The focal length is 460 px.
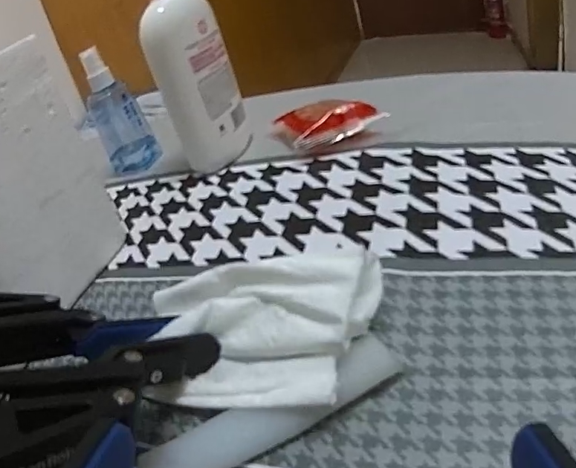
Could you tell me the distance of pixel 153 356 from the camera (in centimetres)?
16.5

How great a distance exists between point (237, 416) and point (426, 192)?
6.74 inches

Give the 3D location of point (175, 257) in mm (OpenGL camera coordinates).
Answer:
(-71, -14, -279)

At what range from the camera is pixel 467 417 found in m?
0.145

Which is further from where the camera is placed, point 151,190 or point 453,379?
point 151,190

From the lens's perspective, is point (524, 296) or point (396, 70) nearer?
point (524, 296)

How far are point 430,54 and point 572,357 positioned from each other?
3204 millimetres

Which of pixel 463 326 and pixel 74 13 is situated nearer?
pixel 463 326

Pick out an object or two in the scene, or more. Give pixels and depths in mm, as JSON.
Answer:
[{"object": "blue spray bottle", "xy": [119, 124], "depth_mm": 398}, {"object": "towel", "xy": [292, 309], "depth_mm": 182}, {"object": "red snack packet", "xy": [329, 124], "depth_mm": 325}]

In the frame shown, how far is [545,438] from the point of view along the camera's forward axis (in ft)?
0.284

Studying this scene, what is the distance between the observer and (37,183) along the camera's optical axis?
0.244 metres

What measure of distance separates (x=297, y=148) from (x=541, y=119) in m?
0.193

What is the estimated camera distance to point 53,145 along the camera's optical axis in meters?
0.251

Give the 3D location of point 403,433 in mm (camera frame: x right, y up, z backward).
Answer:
(41, -70, -147)

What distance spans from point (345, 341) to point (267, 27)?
6.279ft

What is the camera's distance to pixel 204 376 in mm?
185

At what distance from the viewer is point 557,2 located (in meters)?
1.993

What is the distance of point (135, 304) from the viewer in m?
0.252
